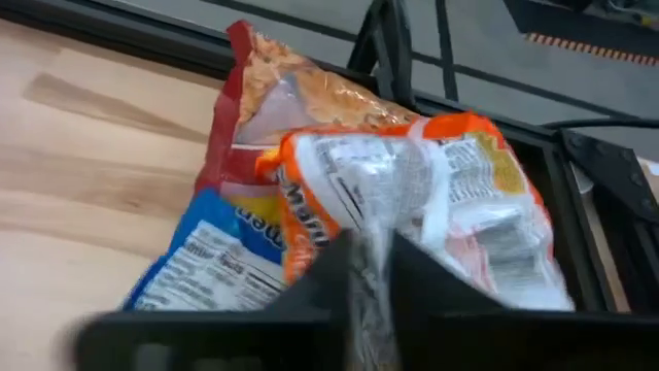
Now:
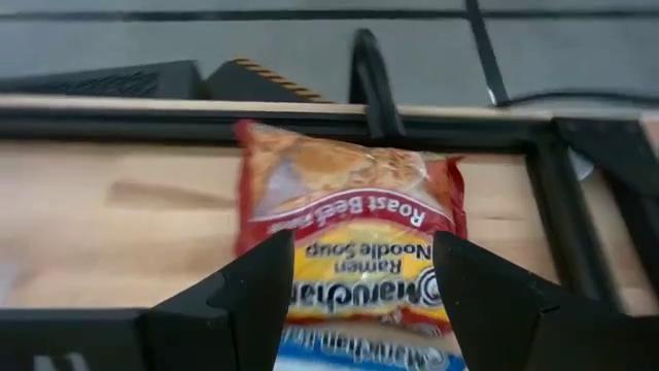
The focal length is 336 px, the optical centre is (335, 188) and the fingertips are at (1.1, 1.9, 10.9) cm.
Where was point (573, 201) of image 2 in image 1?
[573, 210]
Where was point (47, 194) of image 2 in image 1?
out of view
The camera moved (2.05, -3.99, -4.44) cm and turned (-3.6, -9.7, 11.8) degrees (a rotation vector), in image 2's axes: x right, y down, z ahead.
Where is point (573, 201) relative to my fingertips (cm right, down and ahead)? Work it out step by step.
Match in image 1: (573, 210)
Lens distortion: small
With the camera's turn undone = (573, 210) rotated by (3.6, 9.7, -11.8) degrees = (669, 127)
Parallax in x = 669 − 573 = 96 px
Pixels from centre = 669 − 335 = 334 px
Depth = (focal length × move right − pixels from centre × move ahead) / parallax = (336 × 2.05 − 334 × (-4.44)) / 96 = (688.8 − (-1482.96)) / 96 = 2171.76 / 96 = 22.6 cm
Right of the camera ≈ 16.2 cm
Down from the camera ≈ 0.9 cm
From the fingertips = (right, down, depth) − fingertips = (16.2, 0.9, 22.6) − (1.1, 1.9, 10.9) = (15.1, -1.0, 11.7) cm
Is that point where the fingertips would close? no
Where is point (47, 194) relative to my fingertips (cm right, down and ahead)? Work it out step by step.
Match in image 1: out of view, so can't triangulate
Depth by eye ≈ 24.6 cm
Right of the camera ≈ -21.4 cm
Down from the camera ≈ 0.5 cm
From the fingertips = (right, down, depth) − fingertips = (-21.4, 0.5, 24.6) − (1.1, 1.9, 10.9) = (-22.5, -1.4, 13.7) cm
Is that point where the fingertips would close? no
